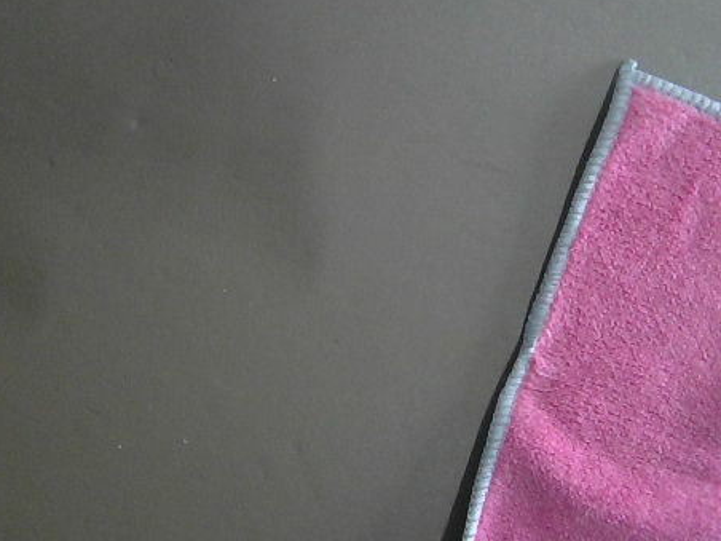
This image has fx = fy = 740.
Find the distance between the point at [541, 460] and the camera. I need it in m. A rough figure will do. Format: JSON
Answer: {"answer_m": 0.28}
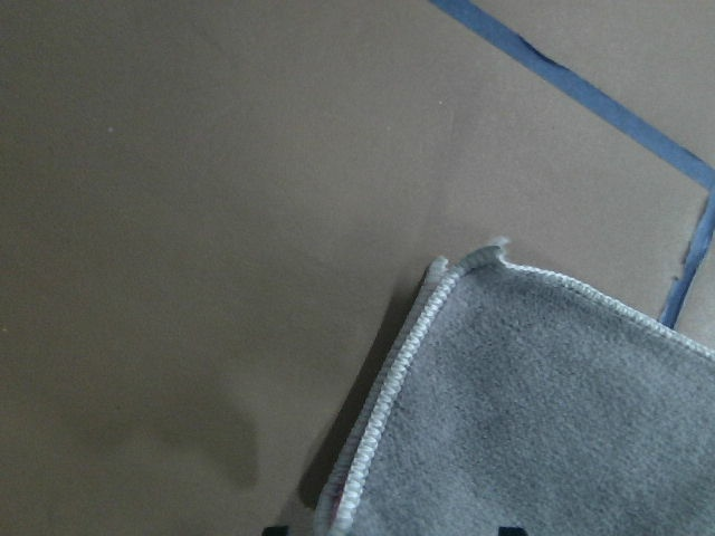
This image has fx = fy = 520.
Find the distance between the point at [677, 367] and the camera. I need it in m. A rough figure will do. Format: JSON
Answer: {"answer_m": 0.22}
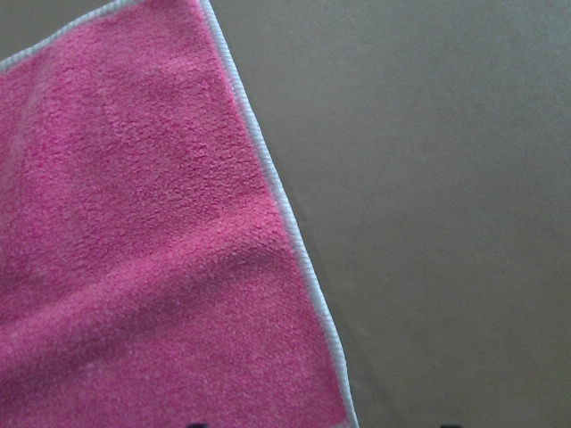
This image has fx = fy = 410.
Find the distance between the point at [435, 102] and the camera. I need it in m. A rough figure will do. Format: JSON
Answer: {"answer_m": 0.19}
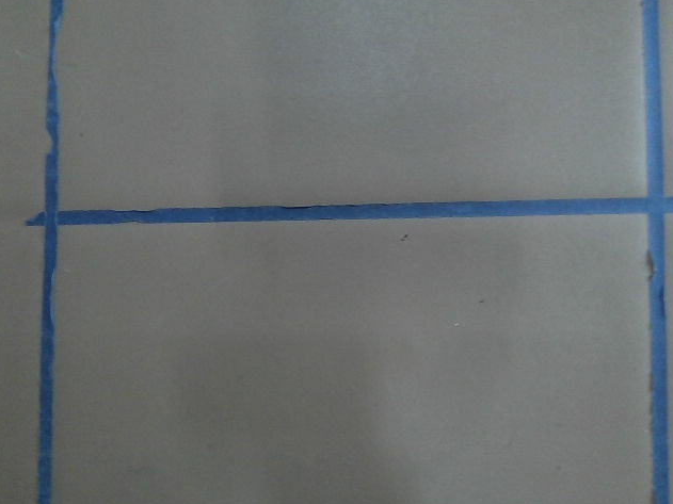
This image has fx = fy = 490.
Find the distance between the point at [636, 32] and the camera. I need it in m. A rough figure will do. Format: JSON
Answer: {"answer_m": 0.32}
